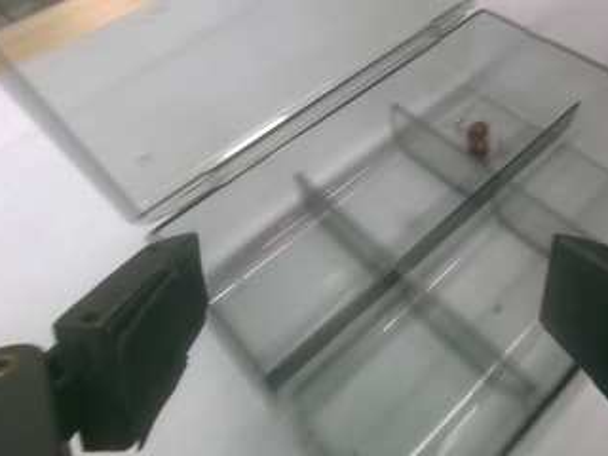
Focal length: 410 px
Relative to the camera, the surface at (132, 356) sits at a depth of 0.065 m.
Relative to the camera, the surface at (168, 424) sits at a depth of 0.154 m.
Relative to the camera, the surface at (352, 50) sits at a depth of 0.255 m.
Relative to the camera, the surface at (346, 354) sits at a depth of 0.158 m.
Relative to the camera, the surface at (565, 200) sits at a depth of 0.181 m.
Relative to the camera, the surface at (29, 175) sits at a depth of 0.230 m.
